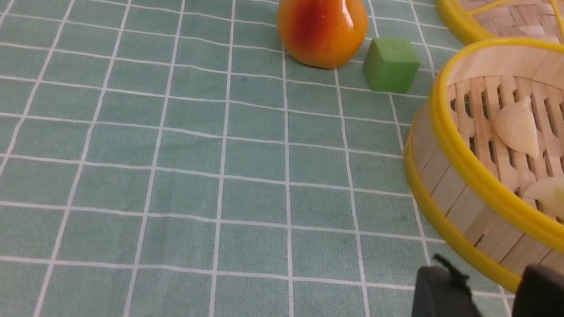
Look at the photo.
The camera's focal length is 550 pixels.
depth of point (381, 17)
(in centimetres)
57.9 centimetres or so.
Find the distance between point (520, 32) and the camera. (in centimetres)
Point (520, 32) sits about 56.3 centimetres away.
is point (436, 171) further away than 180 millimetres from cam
Yes
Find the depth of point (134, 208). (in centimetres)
I'd estimate 35.9 centimetres.
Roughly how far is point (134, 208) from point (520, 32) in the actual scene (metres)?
About 0.422 metres apart.
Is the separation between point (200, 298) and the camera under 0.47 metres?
Yes
